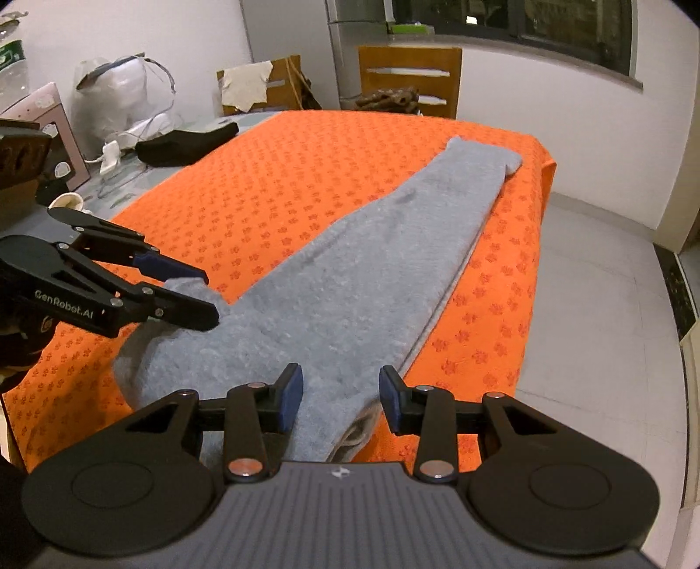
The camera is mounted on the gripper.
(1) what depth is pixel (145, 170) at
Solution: 58.4 centimeters
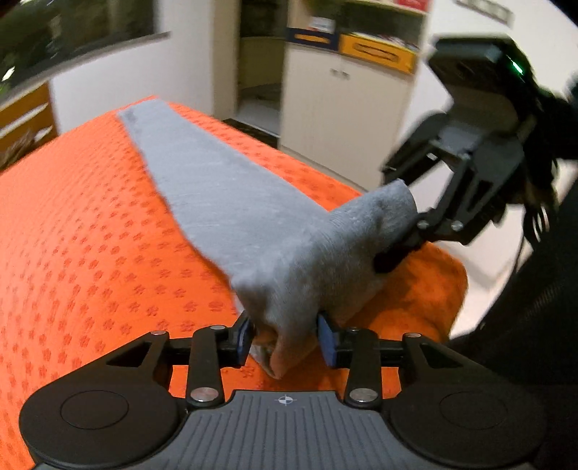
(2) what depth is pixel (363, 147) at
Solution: 128.8 centimeters
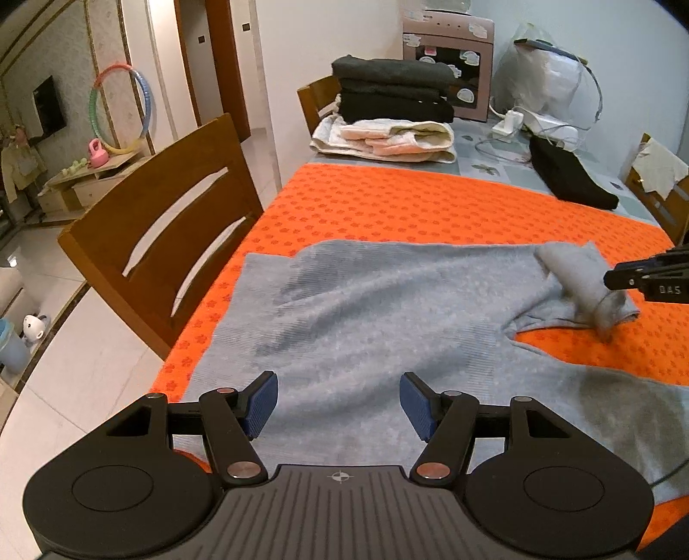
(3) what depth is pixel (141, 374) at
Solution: 120.9 centimeters
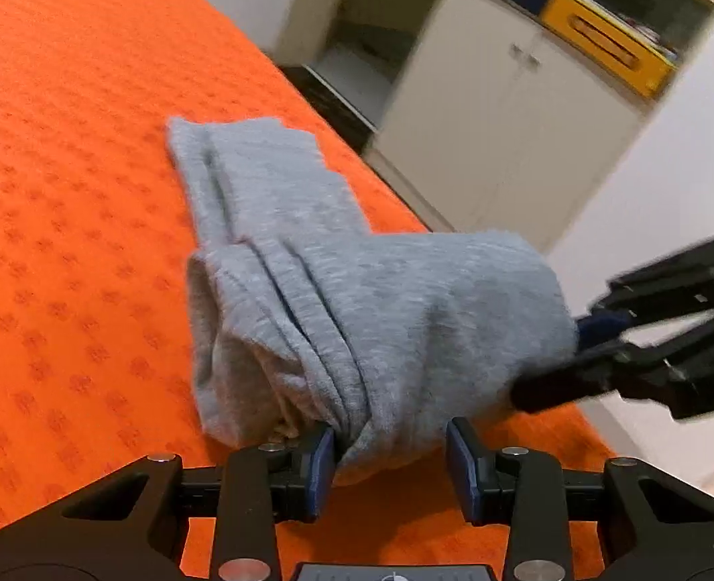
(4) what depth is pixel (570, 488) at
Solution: 8.5 centimeters
